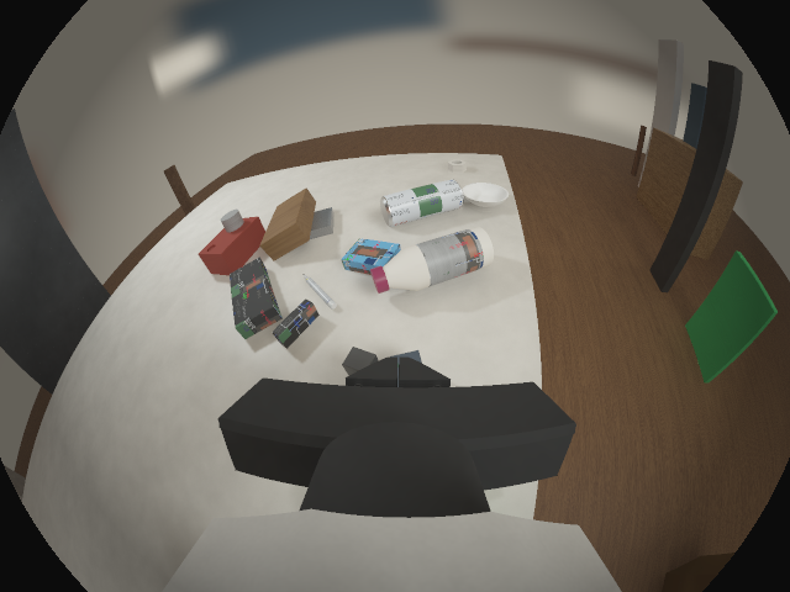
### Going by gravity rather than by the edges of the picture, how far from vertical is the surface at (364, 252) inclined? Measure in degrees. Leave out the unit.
90

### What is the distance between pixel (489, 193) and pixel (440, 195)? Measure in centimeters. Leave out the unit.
13.2

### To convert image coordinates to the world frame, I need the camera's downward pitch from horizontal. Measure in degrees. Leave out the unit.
46

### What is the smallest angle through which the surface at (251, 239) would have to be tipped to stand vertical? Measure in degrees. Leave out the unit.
0

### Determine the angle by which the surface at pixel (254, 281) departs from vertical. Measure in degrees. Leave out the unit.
90

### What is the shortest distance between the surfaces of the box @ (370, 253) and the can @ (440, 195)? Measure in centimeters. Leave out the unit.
5.0

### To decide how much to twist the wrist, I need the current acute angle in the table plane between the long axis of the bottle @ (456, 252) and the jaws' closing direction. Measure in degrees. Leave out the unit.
20

